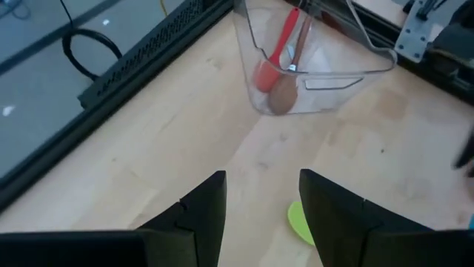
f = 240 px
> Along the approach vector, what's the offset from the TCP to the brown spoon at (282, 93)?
~9.1 in.
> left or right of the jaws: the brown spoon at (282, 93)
Right.
